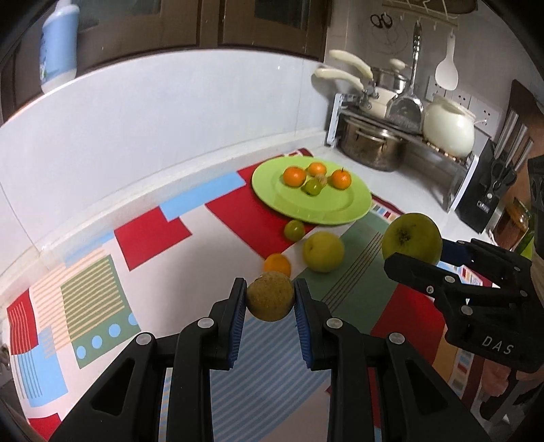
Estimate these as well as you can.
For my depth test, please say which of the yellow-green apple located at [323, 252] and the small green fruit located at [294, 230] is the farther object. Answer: The small green fruit.
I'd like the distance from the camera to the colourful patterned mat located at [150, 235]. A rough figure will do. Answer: 27 cm.
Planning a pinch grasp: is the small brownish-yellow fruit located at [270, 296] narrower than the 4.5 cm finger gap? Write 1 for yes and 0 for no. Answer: 1
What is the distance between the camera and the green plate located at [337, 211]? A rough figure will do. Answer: 33 cm.
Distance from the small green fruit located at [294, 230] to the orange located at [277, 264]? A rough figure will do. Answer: 7 cm.
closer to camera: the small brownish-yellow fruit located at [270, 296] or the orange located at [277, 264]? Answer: The small brownish-yellow fruit.
